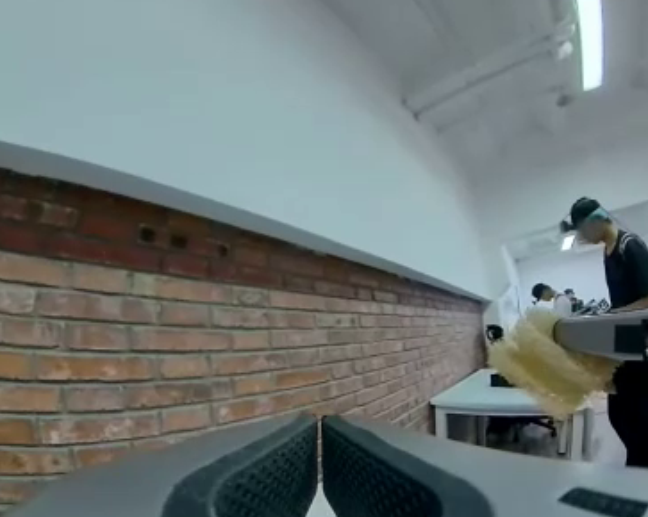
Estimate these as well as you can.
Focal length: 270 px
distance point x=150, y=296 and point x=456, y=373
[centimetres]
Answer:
197.7 cm
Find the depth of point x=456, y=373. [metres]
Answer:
1.752 m
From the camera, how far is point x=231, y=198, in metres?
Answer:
0.564 m
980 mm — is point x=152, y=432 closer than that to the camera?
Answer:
Yep
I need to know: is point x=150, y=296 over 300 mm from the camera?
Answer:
Yep
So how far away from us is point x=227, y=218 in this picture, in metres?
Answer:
0.616 m
